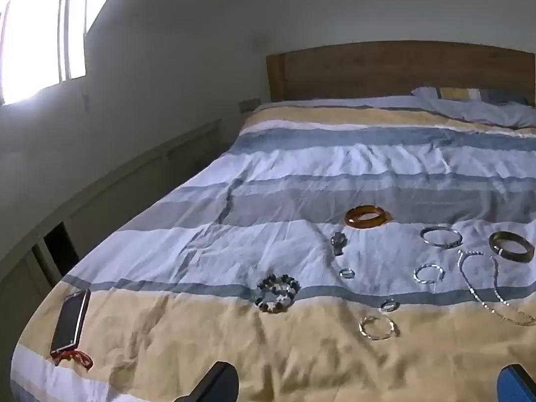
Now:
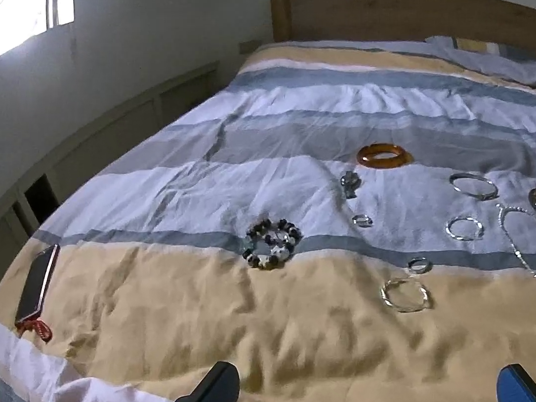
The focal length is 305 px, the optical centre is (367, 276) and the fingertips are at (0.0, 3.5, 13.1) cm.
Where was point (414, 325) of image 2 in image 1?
[382, 349]
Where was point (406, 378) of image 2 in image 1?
[376, 386]
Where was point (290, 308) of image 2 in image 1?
[292, 341]
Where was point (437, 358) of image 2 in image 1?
[398, 371]
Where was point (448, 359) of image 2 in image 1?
[406, 372]
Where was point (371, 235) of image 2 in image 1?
[353, 285]
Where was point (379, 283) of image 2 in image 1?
[357, 320]
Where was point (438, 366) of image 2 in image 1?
[400, 377]
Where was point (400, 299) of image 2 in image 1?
[373, 331]
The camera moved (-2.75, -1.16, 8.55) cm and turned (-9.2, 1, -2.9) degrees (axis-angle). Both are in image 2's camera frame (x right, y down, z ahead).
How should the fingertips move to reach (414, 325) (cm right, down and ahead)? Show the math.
In image 1: (382, 349)
Lens distortion: small
With the camera's turn undone = (382, 349) rotated by (9.2, -1, 2.9) degrees = (374, 299)
Parallax in x = 374 − 414 = -40 px
Pixels from centre = 374 − 367 = 7 px
Depth = (focal length × move right − pixels from centre × move ahead) / parallax = (305 × (-2.75) − 7 × 8.55) / (-40) = (-838.75 − 59.85) / (-40) = -898.6 / (-40) = 22.5 cm
Right of the camera = (x − centre x) × depth / focal length = (414 − 367) × 22.5 / 305 = 3.5 cm
Down from the camera = (y − centre y) × depth / focal length = (325 − 276) × 22.5 / 305 = 3.6 cm
From the fingertips = (right, down, depth) − fingertips = (3.5, 3.6, 22.5) − (0.0, 3.5, 13.1) = (3.5, 0.1, 9.4) cm
Between the fingers? no
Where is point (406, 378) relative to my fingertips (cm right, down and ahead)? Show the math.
In image 1: (376, 386)
Lens distortion: small
With the camera's turn undone = (376, 386) rotated by (9.2, -1, 2.9) degrees = (366, 333)
Parallax in y = 333 − 378 = -45 px
Pixels from centre = 333 − 276 = 57 px
Depth = (focal length × move down − pixels from centre × move ahead) / parallax = (305 × (-1.16) − 57 × 8.55) / (-45) = (-353.8 − 487.35) / (-45) = -841.15 / (-45) = 18.7 cm
Right of the camera ≈ 2.5 cm
Down from the camera ≈ 6.5 cm
From the fingertips = (right, down, depth) − fingertips = (2.5, 6.5, 18.7) − (0.0, 3.5, 13.1) = (2.5, 3.0, 5.6) cm
Between the fingers? no
